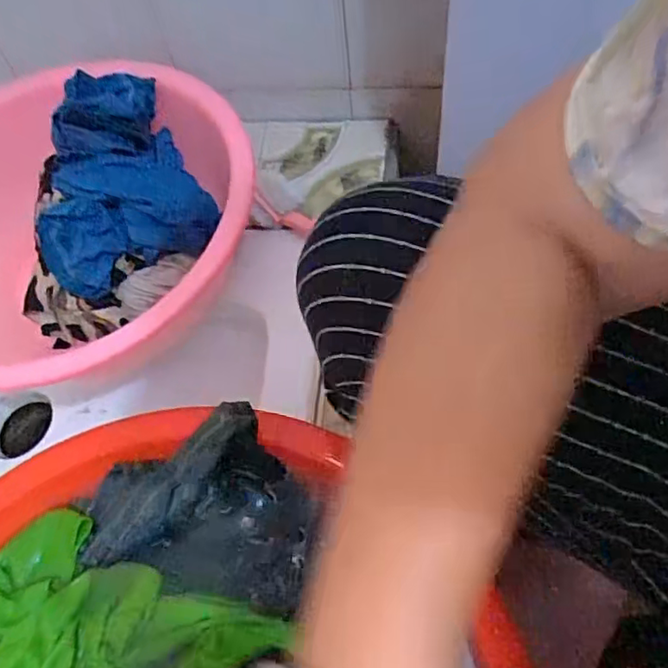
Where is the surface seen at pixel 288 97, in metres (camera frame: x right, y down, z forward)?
(-0.056, -0.289, 0.730)

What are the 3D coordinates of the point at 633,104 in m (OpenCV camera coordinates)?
(0.087, -0.067, 0.173)

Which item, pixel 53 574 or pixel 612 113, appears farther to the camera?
pixel 53 574

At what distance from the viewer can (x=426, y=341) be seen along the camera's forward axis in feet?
0.75

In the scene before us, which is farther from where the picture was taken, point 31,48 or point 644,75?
point 31,48

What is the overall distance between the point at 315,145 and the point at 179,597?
1.730 feet

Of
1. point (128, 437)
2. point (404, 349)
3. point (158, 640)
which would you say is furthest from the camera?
point (128, 437)

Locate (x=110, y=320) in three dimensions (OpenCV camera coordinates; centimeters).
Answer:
(-21.5, -1.3, 57.3)

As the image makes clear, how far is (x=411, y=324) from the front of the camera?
0.24m

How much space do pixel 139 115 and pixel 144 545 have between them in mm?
424

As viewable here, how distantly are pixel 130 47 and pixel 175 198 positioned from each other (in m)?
0.25

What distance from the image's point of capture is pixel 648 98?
0.560 feet

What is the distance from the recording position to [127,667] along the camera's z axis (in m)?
0.38

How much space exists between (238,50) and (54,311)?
33.9cm

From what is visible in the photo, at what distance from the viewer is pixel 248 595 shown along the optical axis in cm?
39.1

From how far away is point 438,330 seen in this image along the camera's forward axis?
0.23m

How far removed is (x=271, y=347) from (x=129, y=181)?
0.22 m

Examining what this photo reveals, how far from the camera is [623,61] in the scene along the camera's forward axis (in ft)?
0.58

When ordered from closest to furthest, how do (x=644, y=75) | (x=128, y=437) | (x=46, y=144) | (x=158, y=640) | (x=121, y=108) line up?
(x=644, y=75) → (x=158, y=640) → (x=128, y=437) → (x=121, y=108) → (x=46, y=144)

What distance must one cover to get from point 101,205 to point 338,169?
273 mm

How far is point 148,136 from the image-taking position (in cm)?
60.2

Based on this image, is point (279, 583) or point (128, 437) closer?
point (279, 583)

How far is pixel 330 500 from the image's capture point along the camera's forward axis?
40.6 cm
